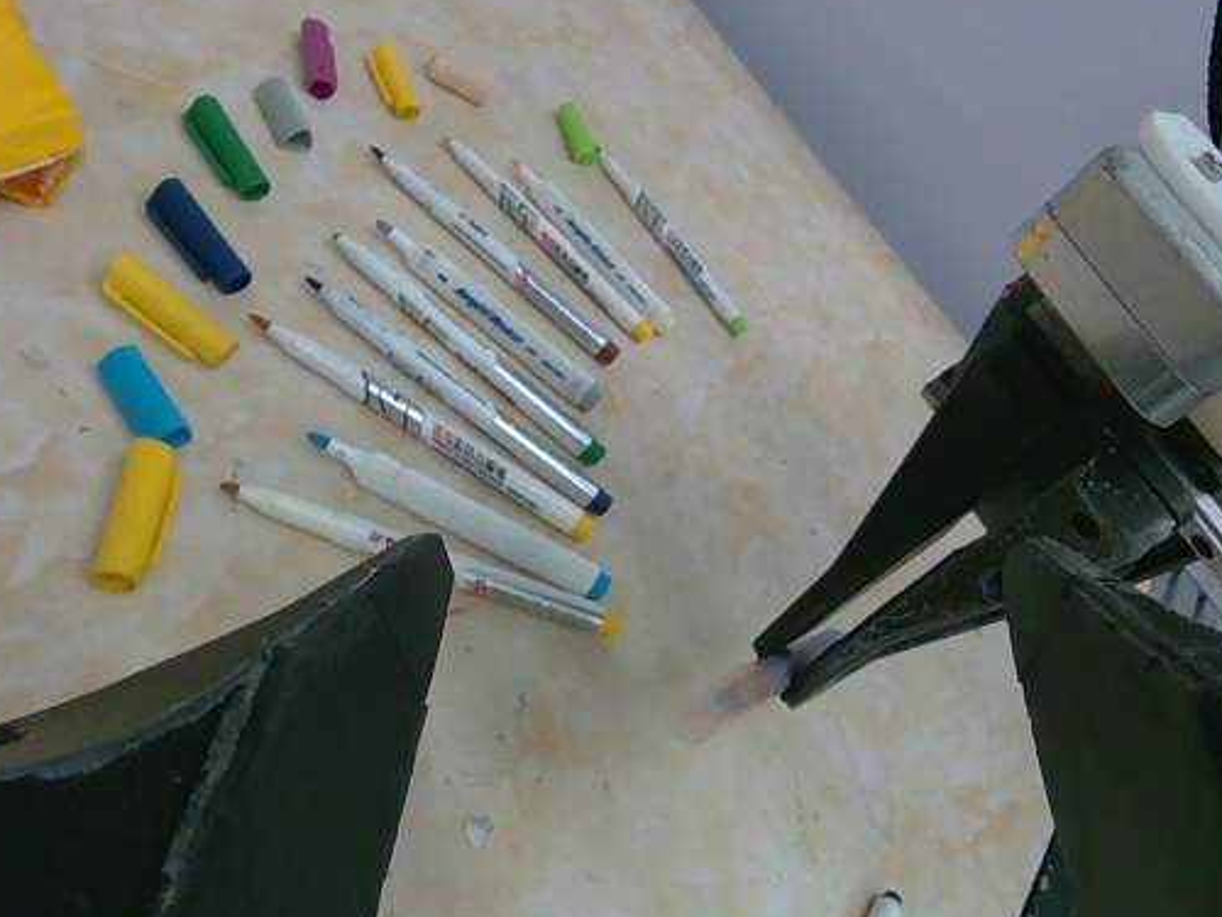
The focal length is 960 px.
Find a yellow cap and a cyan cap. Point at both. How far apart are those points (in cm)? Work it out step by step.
Yellow cap: pixel (147, 492), depth ≈ 24.7 cm
Cyan cap: pixel (147, 407), depth ≈ 26.2 cm
Offset across the image ≈ 2.5 cm
Depth offset = 26.2 − 24.7 = 1.5 cm
Distance = √(offset across the image² + depth offset²) = √(2.5² + 1.5²) = 2.9 cm
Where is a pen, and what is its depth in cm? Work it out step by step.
Position in the image: (384, 475)
Edges: (309, 439), (606, 588)
Size in pixels = √((606 − 309)² + (588 − 439)²) = 332 px
True size ≈ 10.9 cm
Depth = focal length × true size / size in pixels = 960 × 10.9 / 332 = 31.5 cm
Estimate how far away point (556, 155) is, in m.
0.509
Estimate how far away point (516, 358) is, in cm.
38.9
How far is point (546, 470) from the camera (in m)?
0.356
